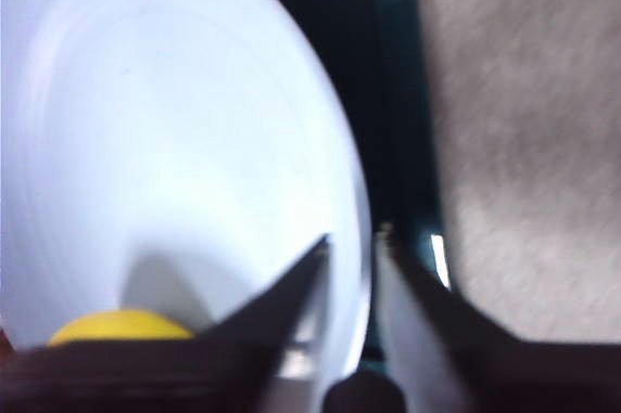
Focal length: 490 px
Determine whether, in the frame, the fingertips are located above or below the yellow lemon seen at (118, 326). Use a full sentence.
In the frame, the fingertips are above the yellow lemon seen at (118, 326).

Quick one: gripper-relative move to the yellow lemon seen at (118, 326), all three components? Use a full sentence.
Expressed in the hand's own frame, the displacement to the yellow lemon seen at (118, 326) is 98 millimeters to the left, 69 millimeters down and 49 millimeters forward.

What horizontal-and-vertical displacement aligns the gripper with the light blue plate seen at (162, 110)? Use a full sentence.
To face the light blue plate seen at (162, 110) head-on, the hand should translate 74 millimeters to the left and 19 millimeters up.

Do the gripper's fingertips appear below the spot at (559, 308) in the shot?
No.

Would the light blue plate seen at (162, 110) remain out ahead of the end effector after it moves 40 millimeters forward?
yes

